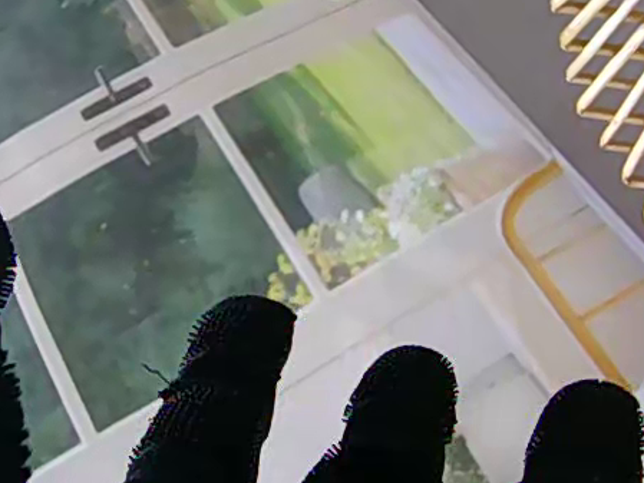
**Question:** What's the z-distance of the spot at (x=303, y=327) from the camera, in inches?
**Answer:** Approximately 23.9 in.

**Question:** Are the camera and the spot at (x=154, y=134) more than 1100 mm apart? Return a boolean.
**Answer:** False

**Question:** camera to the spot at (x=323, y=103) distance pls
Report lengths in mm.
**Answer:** 698 mm from the camera.

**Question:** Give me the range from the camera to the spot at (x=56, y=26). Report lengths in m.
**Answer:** 0.776 m from the camera.

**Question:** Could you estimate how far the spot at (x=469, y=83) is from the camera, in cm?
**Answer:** I'd say 68.6 cm.

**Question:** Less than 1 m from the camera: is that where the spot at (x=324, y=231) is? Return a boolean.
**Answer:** True

